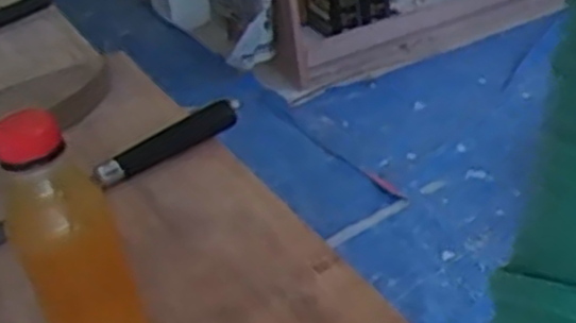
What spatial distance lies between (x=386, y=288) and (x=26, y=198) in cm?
112.0

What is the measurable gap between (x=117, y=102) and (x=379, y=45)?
1.46 m

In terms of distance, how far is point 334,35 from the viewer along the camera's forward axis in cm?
209.4

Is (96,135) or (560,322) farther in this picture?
(96,135)

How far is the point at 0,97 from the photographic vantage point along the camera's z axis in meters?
0.86

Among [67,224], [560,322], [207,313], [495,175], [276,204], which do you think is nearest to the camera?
[560,322]

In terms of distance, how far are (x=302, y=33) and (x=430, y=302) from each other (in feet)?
2.91

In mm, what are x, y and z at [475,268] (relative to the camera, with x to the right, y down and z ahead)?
(325, 185, 1408)

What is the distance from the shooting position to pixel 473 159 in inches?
67.87

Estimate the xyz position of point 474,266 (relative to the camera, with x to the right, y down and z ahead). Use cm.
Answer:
(32.3, 18.2, 140.9)

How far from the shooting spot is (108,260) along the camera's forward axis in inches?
17.40

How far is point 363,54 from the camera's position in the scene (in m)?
2.14

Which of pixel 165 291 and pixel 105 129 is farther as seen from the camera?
pixel 105 129

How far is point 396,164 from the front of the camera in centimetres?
176.5

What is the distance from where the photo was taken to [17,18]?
1011 mm

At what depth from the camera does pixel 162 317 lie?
20.94 inches

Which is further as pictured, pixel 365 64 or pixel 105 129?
pixel 365 64

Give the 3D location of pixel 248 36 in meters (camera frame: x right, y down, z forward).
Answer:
(-0.093, -0.297, 1.977)

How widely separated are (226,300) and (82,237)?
0.474 feet

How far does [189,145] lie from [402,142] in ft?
3.81

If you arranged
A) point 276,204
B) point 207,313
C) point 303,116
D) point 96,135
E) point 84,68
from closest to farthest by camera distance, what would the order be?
point 207,313
point 276,204
point 96,135
point 84,68
point 303,116

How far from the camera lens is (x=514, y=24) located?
2256 mm

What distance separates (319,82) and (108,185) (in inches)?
57.32
